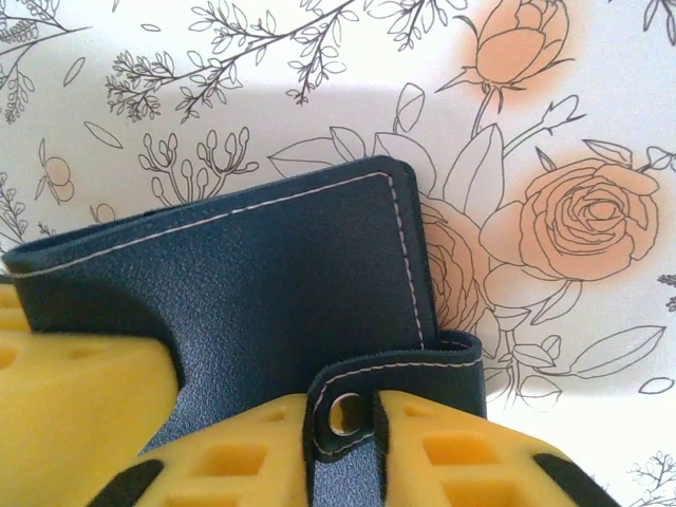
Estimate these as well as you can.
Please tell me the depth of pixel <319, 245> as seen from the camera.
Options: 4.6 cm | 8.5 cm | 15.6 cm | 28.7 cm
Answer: 8.5 cm
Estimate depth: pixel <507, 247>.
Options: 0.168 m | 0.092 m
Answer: 0.092 m
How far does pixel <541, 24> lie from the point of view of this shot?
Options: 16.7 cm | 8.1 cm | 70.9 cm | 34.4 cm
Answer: 8.1 cm
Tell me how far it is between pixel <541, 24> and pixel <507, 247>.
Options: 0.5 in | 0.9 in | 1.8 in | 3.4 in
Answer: 1.8 in
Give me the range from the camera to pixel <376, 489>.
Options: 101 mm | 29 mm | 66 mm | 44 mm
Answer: 101 mm
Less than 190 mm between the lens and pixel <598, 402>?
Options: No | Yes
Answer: Yes
